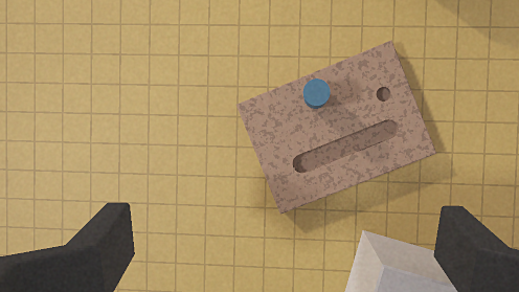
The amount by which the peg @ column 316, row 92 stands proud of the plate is 0.02 metres.
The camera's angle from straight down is 7°.
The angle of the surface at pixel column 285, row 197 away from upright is 90°.
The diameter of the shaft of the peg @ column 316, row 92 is 0.01 metres.
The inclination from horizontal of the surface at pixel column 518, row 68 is 0°.
